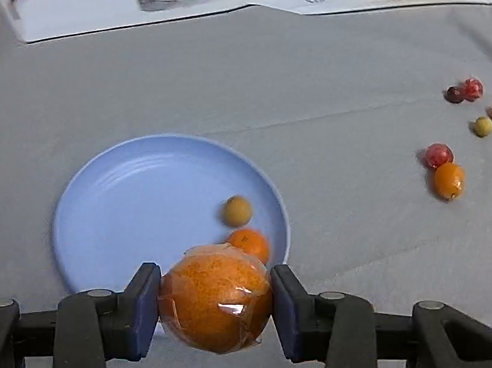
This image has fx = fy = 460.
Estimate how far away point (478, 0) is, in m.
0.693
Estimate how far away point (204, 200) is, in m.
0.407
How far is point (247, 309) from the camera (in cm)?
12.4
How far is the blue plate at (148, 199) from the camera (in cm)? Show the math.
Physical span ≈ 19.5 cm
Edges: (53, 226), (276, 189)
Apparent span = √((276 - 53)² + (226 - 189)²) = 226 px
Depth = focal length × physical span / apparent span = 460 × 19.5 / 226 = 39.7 cm
